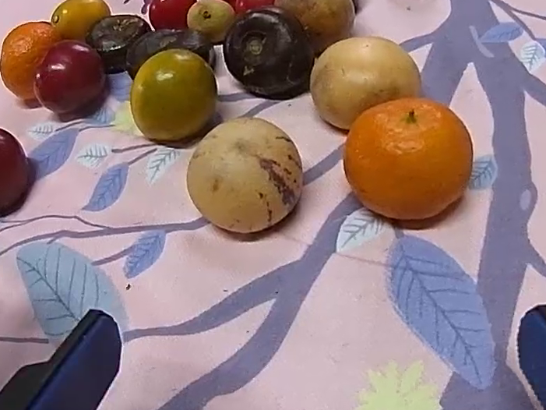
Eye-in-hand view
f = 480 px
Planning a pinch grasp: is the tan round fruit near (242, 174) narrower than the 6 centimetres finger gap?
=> Yes.
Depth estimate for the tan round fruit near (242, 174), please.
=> The estimated depth of the tan round fruit near (242, 174) from the camera is 6.0 inches.
